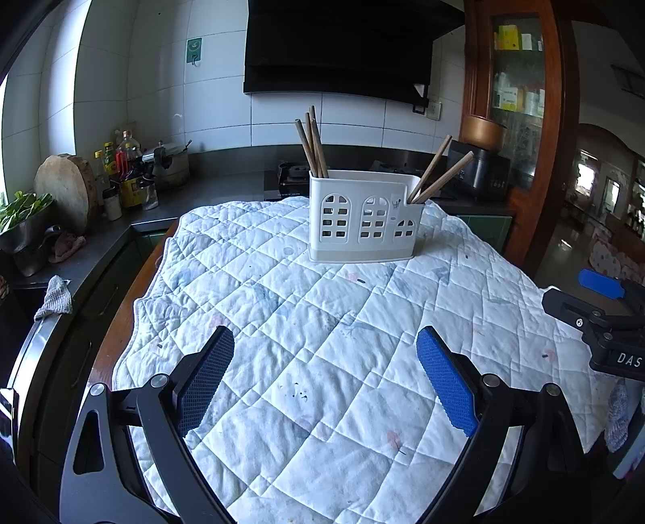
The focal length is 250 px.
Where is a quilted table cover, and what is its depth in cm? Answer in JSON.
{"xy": [325, 421], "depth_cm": 19.5}
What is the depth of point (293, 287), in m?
0.357
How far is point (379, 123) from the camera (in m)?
1.104
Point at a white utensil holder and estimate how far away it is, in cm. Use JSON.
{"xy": [361, 219], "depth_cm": 38.1}
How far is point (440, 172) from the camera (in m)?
1.276
